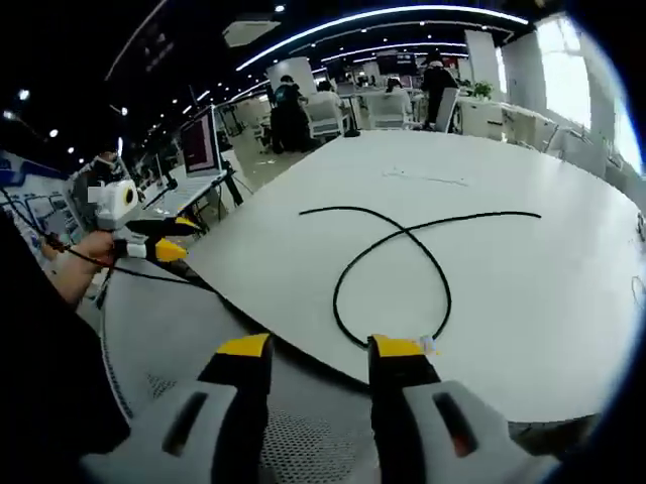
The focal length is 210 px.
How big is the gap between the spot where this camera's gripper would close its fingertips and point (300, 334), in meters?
0.22

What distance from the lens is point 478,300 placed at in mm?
283

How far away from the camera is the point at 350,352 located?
284 mm

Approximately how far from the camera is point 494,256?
33.1cm

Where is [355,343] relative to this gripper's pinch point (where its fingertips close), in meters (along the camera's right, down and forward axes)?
(0.045, 0.086, 0.168)

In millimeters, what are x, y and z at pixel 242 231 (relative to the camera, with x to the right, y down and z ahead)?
(-223, -37, 562)

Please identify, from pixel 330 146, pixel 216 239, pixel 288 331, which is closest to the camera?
pixel 288 331

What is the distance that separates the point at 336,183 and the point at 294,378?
550 millimetres

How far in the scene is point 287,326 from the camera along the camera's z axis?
0.34m

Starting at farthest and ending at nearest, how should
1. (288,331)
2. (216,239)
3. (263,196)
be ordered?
(263,196), (216,239), (288,331)

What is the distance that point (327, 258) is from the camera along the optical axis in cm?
42.8

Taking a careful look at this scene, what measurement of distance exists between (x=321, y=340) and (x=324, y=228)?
0.867ft

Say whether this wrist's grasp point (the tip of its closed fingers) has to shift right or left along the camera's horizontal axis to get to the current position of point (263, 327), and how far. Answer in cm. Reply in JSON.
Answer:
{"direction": "left", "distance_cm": 10.7}

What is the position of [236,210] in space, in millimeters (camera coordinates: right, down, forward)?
(-286, -114, 659)

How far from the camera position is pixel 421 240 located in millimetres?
407

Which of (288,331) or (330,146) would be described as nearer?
(288,331)

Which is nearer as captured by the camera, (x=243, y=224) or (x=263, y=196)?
(x=243, y=224)

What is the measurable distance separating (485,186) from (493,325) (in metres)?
0.46

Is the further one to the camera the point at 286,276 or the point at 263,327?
the point at 286,276

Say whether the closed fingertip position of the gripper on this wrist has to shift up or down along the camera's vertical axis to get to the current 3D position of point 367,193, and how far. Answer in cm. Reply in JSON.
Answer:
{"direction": "up", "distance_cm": 20.4}

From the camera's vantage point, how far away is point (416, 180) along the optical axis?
56.9cm

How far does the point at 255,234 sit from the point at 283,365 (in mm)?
352

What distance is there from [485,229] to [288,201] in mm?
541

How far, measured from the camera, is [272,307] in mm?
370

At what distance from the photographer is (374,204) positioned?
20.72 inches

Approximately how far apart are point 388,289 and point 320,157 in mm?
660

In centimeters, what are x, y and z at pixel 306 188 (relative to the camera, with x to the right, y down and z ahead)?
(-5.4, -18.0, 66.0)
